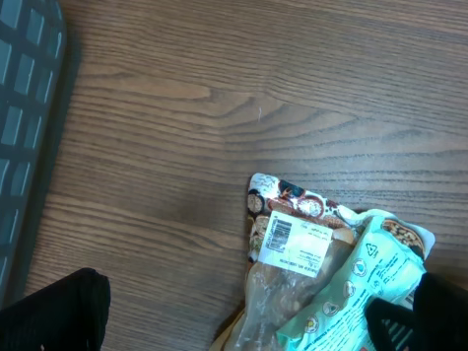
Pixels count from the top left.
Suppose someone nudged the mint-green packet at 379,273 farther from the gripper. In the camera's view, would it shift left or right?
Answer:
Right
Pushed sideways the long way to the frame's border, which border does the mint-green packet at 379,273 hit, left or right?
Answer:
Left
